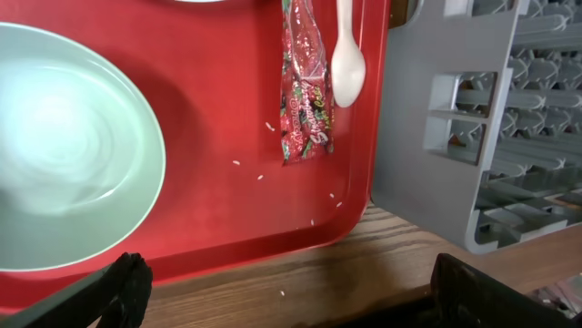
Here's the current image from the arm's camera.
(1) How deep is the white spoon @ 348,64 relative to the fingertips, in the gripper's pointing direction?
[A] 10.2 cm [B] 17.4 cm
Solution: [B] 17.4 cm
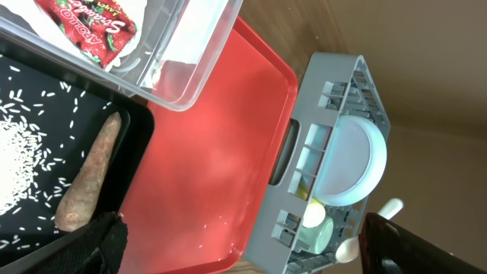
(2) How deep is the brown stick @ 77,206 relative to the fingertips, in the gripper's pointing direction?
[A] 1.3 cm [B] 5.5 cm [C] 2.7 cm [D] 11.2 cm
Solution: [D] 11.2 cm
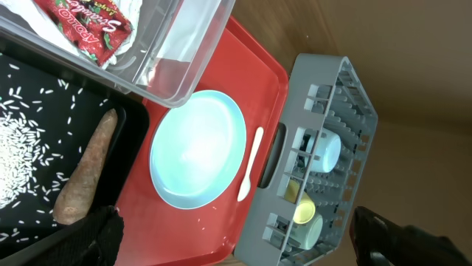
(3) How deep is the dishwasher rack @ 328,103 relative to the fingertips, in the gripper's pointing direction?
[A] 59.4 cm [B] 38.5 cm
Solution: [B] 38.5 cm
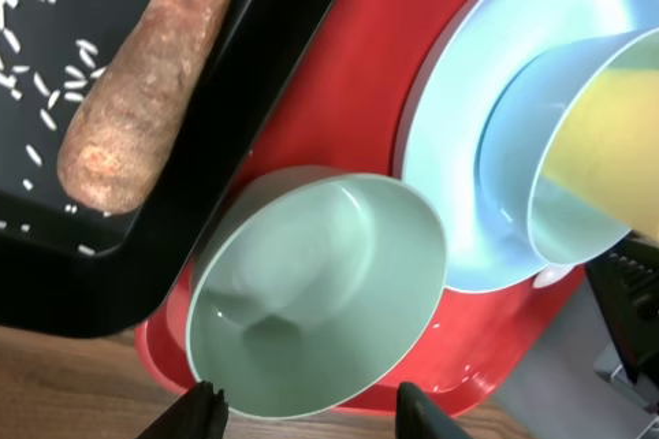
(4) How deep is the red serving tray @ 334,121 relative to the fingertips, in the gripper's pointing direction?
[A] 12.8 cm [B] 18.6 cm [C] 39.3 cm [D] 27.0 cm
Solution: [A] 12.8 cm
